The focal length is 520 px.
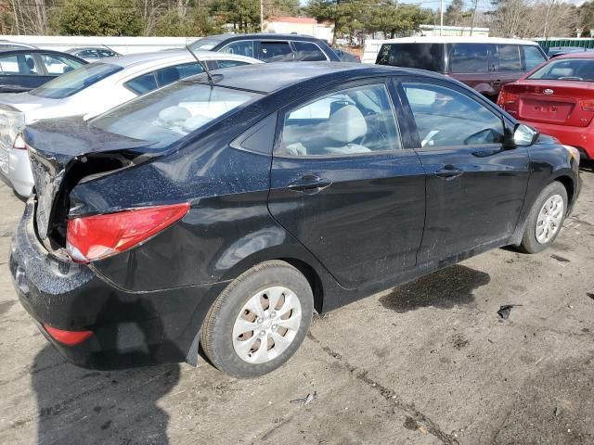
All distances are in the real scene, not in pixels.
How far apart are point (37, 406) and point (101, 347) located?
0.64m

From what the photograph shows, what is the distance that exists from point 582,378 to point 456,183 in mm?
1357

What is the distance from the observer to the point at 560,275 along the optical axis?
4.22 metres

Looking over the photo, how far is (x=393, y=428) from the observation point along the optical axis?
2.54 meters

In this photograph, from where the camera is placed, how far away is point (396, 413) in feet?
8.65

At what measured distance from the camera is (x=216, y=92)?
3.17 metres

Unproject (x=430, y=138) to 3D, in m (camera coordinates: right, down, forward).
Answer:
(0.87, -0.55, 3.40)

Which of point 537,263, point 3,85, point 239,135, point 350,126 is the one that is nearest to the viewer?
point 239,135

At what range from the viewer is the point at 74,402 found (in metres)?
2.69

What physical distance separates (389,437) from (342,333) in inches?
37.0

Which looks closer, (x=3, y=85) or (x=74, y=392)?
(x=74, y=392)

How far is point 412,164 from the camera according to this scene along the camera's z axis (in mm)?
3182

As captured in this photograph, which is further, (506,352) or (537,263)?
(537,263)

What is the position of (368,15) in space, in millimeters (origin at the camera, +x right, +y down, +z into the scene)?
(6517, -19040, 47812)

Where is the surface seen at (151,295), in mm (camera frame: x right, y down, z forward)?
(-653, 328, 2342)

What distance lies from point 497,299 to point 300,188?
1977 mm

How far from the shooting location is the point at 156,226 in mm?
2291

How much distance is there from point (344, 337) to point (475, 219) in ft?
4.19

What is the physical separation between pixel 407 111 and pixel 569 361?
70.0 inches

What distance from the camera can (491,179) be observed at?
3.66 metres

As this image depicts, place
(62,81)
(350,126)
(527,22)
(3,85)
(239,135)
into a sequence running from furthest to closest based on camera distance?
(527,22)
(3,85)
(62,81)
(350,126)
(239,135)

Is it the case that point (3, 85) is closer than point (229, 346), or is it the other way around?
point (229, 346)

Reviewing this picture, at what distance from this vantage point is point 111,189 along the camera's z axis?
7.52 feet
